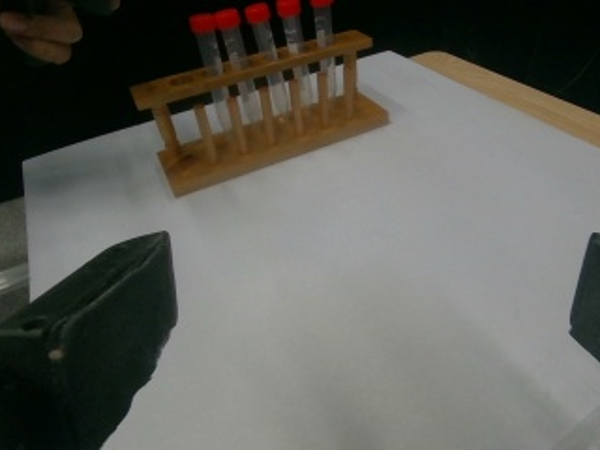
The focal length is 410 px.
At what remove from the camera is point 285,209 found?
36.0 cm

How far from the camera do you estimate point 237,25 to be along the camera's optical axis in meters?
0.368

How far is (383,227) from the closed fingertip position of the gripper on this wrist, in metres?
0.223

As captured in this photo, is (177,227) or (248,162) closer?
(177,227)

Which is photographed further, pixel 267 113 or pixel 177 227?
pixel 267 113

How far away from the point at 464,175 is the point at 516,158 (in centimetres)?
6.0

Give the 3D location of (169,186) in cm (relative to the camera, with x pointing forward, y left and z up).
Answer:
(40.5, 12.5, 3.7)

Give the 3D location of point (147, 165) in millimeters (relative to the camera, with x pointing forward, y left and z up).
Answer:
(438, 158, 62)

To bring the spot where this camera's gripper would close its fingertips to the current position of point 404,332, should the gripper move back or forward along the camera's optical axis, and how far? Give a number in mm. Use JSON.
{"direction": "forward", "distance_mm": 144}

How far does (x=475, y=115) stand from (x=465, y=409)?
0.336 metres

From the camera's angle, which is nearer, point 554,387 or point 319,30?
point 554,387

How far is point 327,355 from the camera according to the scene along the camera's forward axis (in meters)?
0.251

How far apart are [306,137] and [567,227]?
0.249 m

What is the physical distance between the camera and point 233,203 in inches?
14.72

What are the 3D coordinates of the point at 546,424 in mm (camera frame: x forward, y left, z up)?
(204, -130, -105)

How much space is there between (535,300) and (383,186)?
160mm

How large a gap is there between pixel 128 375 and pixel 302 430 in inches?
6.83

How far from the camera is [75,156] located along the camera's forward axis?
467 mm

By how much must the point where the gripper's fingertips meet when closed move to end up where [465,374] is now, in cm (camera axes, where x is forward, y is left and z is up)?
(11.9, -7.9, -8.1)

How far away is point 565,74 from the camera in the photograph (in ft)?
4.231

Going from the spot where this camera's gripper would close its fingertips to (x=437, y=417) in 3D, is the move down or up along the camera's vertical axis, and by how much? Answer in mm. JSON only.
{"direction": "down", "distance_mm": 98}

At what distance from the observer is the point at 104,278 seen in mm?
69

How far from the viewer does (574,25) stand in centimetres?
120.8

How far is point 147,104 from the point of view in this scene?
0.364m

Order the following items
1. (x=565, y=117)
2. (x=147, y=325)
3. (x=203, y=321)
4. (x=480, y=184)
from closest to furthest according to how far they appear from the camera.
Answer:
(x=147, y=325) < (x=203, y=321) < (x=480, y=184) < (x=565, y=117)

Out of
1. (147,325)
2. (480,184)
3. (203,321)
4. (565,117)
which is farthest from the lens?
(565,117)
